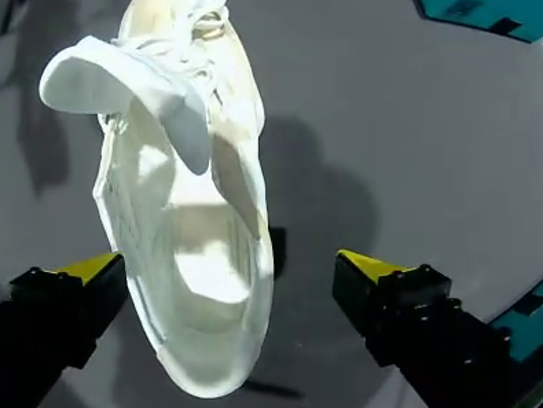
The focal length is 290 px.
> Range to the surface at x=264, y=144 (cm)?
Roughly 23.5 centimeters from the viewpoint.
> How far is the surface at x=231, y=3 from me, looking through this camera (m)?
The surface at x=231, y=3 sits about 0.224 meters away.
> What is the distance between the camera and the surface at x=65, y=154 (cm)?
Depth: 20.9 centimeters.
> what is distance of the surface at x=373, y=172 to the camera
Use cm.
That's 25.2 centimeters.
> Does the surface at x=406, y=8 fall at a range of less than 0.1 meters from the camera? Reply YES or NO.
NO
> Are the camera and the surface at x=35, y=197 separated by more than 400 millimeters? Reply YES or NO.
NO
